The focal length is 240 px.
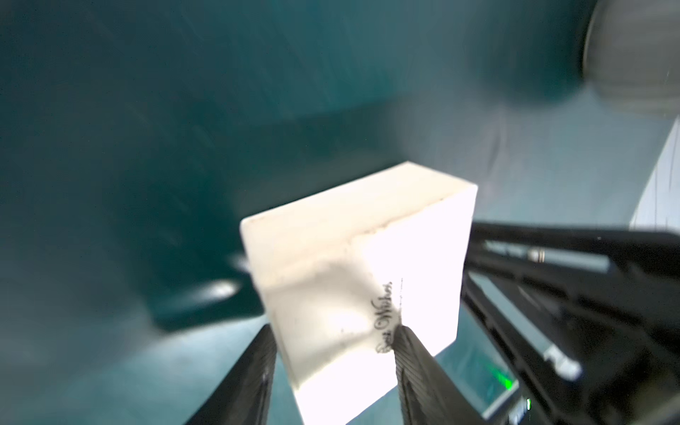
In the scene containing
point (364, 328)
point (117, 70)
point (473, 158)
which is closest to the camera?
point (117, 70)

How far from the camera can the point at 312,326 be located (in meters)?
0.078

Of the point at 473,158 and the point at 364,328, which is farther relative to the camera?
the point at 473,158

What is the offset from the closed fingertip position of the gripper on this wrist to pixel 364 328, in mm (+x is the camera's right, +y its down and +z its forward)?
(10, -9, -6)

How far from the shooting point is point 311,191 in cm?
9.5

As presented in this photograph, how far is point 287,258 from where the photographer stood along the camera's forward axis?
0.235 ft

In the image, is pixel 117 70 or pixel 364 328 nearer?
pixel 117 70

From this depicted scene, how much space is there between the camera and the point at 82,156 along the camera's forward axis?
0.062 meters

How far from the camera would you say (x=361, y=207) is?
8.6cm

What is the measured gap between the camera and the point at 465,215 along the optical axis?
0.093 meters

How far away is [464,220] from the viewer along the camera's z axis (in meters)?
0.094

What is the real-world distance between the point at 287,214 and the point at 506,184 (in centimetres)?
15.5

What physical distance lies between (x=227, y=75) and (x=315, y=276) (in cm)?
6.2

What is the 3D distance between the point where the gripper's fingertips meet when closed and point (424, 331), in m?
0.040

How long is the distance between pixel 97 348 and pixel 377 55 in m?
0.136

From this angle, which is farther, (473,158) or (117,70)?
(473,158)

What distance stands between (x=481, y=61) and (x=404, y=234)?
0.093 metres

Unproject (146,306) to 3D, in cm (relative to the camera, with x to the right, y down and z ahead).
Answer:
(-6.5, 3.1, 8.1)

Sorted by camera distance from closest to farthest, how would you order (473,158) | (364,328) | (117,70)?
1. (117,70)
2. (364,328)
3. (473,158)

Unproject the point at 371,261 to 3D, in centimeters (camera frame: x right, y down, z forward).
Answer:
(1.1, 1.7, 8.0)

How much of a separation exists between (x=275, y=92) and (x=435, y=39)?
71 millimetres

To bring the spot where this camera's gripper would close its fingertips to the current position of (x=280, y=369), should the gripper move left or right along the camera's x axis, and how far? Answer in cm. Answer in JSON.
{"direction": "left", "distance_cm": 2.9}

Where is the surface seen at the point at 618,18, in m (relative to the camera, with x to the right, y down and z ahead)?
(0.151, -0.096, 0.127)

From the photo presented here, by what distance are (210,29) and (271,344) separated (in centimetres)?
9.5

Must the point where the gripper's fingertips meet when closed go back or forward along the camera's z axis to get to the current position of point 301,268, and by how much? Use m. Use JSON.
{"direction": "back", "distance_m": 0.026}

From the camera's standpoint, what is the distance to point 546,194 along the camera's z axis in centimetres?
19.8

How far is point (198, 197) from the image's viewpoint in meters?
0.078
